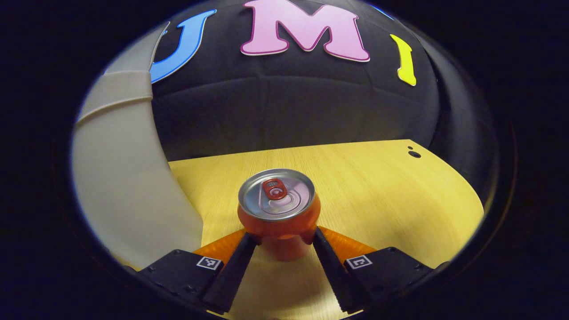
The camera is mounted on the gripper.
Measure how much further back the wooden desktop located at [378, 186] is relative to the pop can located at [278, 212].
about 19 centimetres
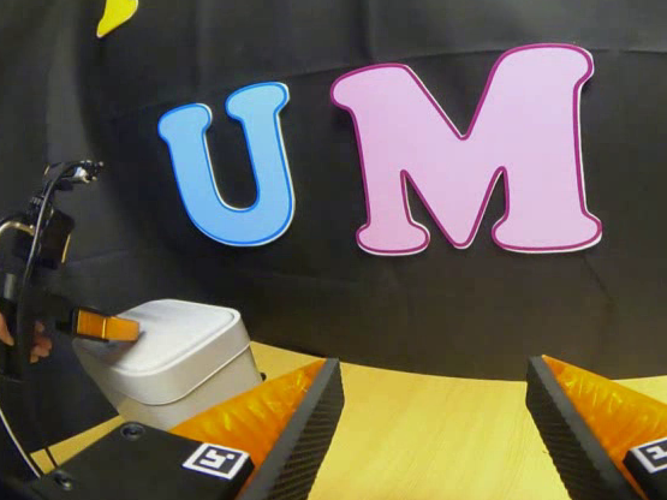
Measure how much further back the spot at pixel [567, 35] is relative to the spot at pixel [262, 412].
about 26 centimetres
